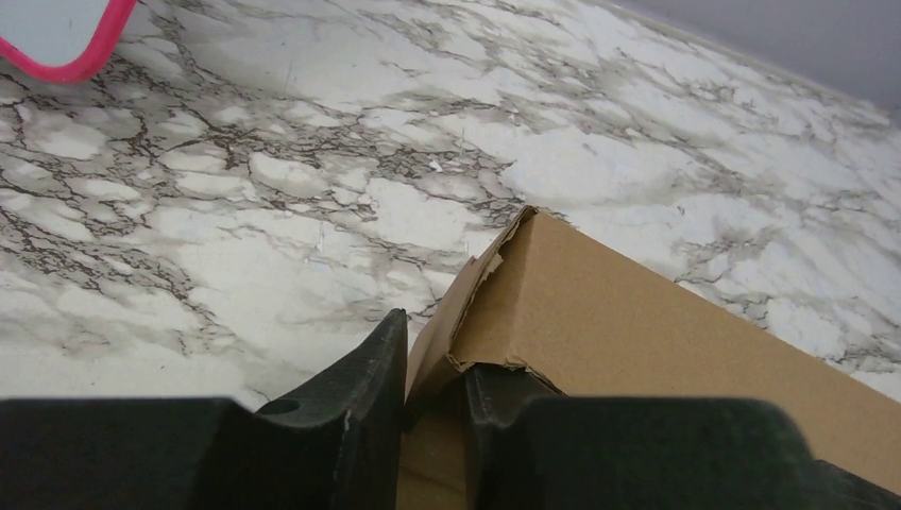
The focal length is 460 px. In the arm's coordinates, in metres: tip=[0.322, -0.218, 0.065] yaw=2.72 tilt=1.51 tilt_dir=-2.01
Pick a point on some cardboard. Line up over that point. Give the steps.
Cardboard: pixel (555, 308)
Where the gripper would land: (432, 318)
Offset right in the image ≈ 0.015 m
Offset up in the image ≈ -0.019 m (measured parallel to the ground, though from here the point appears above the landing spot)
Image right, in the arm's axes = (cos(yaw), sin(yaw)) = (cos(2.72), sin(2.72)) = (-0.912, 0.409)
Image up, in the arm's axes = (-sin(yaw), cos(yaw)) = (-0.409, -0.912)
Move = offset right * image right + offset up * image up = 0.015 * (-0.912, 0.409) + (-0.019) * (-0.409, -0.912) = (-0.006, 0.023) m
Goal = tip + move = (0.322, -0.218) + (-0.006, 0.023) = (0.316, -0.195) m
Distance to move = sqrt((-0.006)^2 + 0.023^2) = 0.024 m
Lined up before the move (within 0.02 m)? 0.024 >= 0.02, so no
